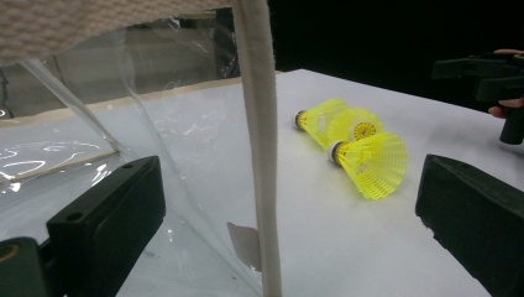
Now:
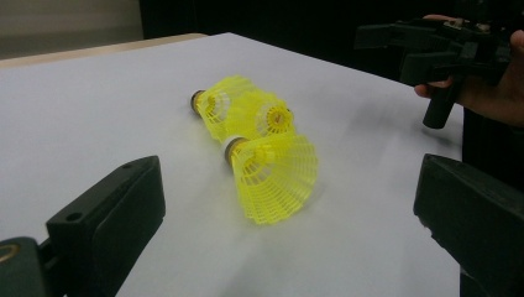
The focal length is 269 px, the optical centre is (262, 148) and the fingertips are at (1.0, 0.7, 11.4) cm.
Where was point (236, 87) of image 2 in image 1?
[334, 107]
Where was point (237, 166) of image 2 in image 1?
[344, 161]
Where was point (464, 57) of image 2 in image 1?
out of view
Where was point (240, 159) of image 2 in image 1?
[346, 155]
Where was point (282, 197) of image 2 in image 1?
[378, 183]
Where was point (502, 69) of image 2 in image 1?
out of view
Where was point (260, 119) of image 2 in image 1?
[350, 132]
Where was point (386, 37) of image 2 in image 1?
[460, 69]
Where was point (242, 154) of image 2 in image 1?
[348, 151]
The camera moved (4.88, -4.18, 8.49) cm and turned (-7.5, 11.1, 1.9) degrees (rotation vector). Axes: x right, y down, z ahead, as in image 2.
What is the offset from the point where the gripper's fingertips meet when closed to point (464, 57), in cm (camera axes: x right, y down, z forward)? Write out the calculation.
Same point in image 1: out of view, so can't triangulate
Estimated depth ≈ 22.5 cm
Right of the camera ≈ 17.1 cm
Down from the camera ≈ -7.7 cm
Offset = (right, down, depth) − fingertips = (17.1, -7.7, 22.5) − (1.0, 0.7, 11.4) = (16.1, -8.4, 11.1) cm
Between the fingers? no
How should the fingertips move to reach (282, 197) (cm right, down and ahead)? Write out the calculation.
Same point in image 1: (378, 183)
Lens distortion: small
Without the rotation = (378, 183) rotated by (7.5, -11.1, -1.9) degrees = (320, 144)
Shift in y = 144 − 197 = -53 px
Pixels from centre = 144 − 148 = -4 px
Depth = (focal length × move down − pixels from centre × move ahead) ÷ shift = (269 × (-4.18) − (-4) × 8.49) ÷ (-53) = (-1124.42 − (-33.96)) ÷ (-53) = -1090.46 ÷ (-53) = 20.6 cm
Right of the camera = (x − centre x) × depth ÷ focal length = (282 − 262) × 20.6 ÷ 269 = 1.5 cm
Down from the camera = (y − centre y) × depth ÷ focal length = (197 − 148) × 20.6 ÷ 269 = 3.8 cm
Offset = (right, down, depth) − fingertips = (1.5, 3.8, 20.6) − (1.0, 0.7, 11.4) = (0.5, 3.1, 9.2) cm
Between the fingers? no
